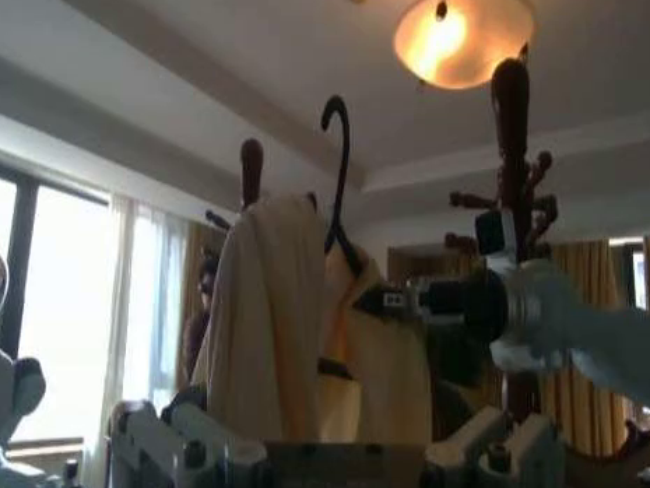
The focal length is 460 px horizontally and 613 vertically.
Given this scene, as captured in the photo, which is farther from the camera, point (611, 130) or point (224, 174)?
point (224, 174)

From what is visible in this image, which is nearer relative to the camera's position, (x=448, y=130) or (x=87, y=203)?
(x=448, y=130)

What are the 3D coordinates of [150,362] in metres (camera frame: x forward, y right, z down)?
(4.826, -1.884, 0.957)

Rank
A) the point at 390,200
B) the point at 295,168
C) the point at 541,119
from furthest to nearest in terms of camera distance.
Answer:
the point at 390,200
the point at 295,168
the point at 541,119

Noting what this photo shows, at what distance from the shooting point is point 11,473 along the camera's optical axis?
4.828 ft

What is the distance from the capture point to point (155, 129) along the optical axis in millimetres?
3645

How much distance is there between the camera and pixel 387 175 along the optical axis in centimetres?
456.2

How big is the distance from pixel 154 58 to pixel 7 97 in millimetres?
1073

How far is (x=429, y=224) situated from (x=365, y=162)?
1233mm

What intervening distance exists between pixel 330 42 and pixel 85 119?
1.913m

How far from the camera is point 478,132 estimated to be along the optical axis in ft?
12.358

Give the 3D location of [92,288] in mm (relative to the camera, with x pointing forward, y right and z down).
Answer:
(4618, -2409, 346)

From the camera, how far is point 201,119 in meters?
3.447

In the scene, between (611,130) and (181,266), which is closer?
(611,130)

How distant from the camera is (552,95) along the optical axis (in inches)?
125.34

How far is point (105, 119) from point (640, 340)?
12.036ft

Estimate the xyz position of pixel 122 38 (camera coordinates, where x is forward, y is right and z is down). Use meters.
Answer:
(2.536, -1.156, -0.880)

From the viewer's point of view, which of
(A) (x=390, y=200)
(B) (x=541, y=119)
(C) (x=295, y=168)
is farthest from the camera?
(A) (x=390, y=200)

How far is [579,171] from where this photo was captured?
392.2cm

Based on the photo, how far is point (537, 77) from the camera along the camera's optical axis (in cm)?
300.8

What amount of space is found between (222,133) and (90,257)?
203.3 cm

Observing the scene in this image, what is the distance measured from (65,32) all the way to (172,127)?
3.588ft

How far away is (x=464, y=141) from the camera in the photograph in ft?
12.996
